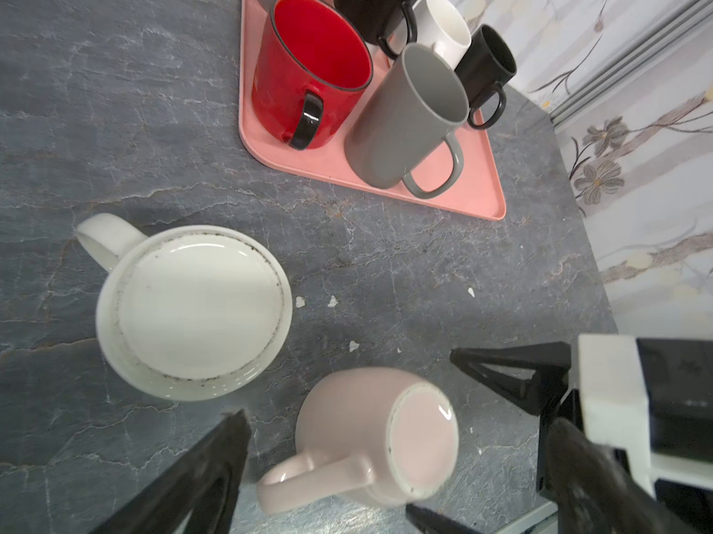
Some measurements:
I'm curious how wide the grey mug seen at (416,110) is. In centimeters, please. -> 10.2 cm
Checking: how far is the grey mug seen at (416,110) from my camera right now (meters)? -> 0.259 m
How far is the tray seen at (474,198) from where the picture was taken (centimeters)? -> 46.0 cm
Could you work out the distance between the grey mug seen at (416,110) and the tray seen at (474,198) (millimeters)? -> 226 mm
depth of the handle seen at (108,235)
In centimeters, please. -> 14.9 cm
